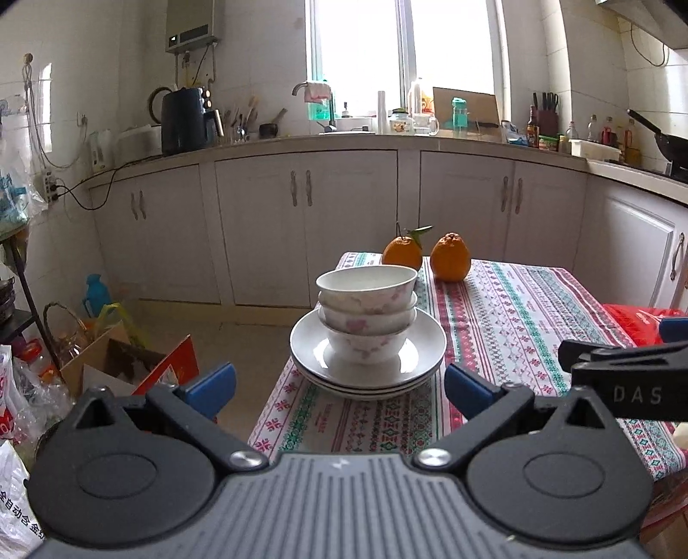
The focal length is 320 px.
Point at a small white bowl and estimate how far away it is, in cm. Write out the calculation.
Position in the image: (366, 350)
Opposite edges: (326, 332), (400, 349)
Apparent span = √((400 − 326)² + (349 − 332)²) = 76 px
Actual span ≈ 8.2 cm
Depth = focal length × actual span ÷ apparent span = 320 × 8.2 ÷ 76 = 34.5 cm
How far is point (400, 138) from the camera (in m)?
1.068
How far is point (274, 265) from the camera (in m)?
1.384
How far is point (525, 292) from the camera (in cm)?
56.3
